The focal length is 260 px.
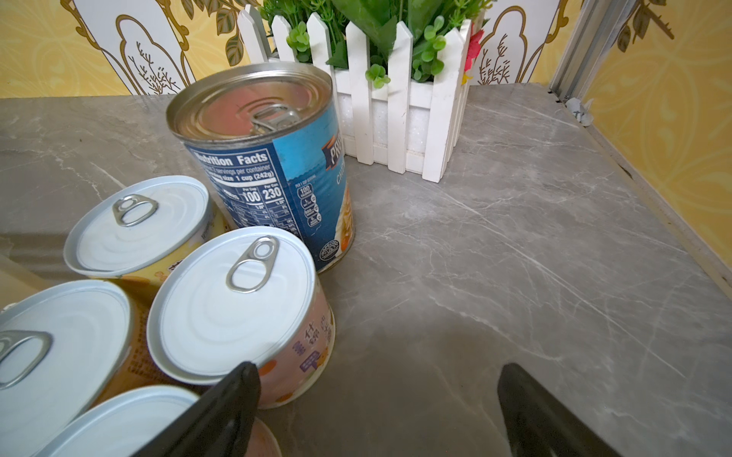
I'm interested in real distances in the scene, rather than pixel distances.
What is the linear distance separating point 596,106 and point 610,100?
0.89 inches

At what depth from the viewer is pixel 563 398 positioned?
149 mm

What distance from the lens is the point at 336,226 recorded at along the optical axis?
0.184 metres

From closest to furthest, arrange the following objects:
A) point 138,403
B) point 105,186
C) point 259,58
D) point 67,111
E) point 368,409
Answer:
point 138,403
point 368,409
point 259,58
point 105,186
point 67,111

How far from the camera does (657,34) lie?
28.6 cm

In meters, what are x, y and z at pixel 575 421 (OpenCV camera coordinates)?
(0.053, 0.047, 0.067)

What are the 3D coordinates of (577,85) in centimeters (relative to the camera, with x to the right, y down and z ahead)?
(30.6, -20.2, 38.5)

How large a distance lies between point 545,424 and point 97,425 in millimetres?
154

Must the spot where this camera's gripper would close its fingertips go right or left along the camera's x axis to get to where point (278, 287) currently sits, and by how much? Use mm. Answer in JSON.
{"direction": "left", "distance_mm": 48}

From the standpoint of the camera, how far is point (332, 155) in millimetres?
151

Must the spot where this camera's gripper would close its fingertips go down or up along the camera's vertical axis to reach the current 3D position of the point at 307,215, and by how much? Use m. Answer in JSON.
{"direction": "up", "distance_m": 0.059}

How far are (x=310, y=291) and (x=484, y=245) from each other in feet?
0.507

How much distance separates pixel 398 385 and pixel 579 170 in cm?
28.1

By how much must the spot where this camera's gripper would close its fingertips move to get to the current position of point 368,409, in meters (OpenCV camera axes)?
(-0.003, 0.046, 0.052)

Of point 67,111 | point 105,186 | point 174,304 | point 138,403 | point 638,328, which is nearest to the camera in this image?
point 138,403

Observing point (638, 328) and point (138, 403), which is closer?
point (138, 403)

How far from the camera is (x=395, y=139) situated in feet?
0.824

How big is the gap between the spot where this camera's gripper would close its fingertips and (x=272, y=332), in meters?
0.051

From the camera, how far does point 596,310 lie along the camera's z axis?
0.181m

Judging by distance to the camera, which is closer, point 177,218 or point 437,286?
point 177,218

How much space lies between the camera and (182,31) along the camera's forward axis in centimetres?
38.7

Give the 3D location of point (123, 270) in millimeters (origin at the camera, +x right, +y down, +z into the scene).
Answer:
(-134, 20, 138)

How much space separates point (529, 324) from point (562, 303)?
0.032 meters

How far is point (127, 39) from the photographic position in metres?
0.394

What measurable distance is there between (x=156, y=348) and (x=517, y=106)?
44.2 centimetres

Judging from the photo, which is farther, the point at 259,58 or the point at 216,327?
the point at 259,58

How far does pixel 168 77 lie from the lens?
17.01 inches
